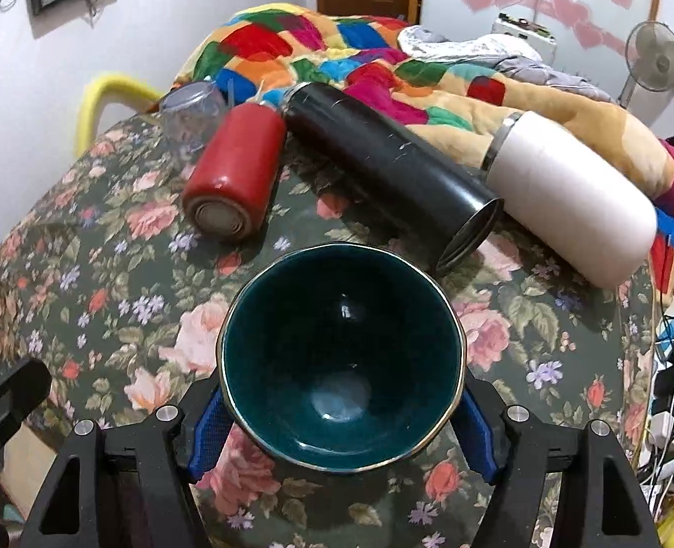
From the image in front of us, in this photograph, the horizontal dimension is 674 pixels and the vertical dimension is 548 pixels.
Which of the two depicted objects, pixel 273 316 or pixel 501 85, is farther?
pixel 501 85

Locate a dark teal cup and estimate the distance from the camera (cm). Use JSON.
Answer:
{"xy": [342, 358], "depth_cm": 13.0}

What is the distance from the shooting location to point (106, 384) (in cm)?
16.2

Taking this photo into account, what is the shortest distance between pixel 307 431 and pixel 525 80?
2.468ft

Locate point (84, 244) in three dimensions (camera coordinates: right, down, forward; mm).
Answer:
(-253, -30, 234)

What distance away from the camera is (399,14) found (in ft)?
5.821

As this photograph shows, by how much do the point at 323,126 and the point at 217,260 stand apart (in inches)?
4.97

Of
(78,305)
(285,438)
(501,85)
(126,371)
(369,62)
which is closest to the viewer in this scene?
(285,438)

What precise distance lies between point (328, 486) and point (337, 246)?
0.405 feet

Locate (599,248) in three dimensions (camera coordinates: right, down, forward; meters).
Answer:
(0.177, -0.017, 0.152)

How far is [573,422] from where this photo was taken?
138 mm

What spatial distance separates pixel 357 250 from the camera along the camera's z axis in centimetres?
10.6

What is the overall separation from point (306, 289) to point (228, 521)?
13.8 cm

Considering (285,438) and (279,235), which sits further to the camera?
(279,235)

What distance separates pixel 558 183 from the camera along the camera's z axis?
0.160 m

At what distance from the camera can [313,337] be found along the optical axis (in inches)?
5.00

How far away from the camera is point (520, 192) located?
0.184m

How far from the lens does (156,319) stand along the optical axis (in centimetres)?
18.9
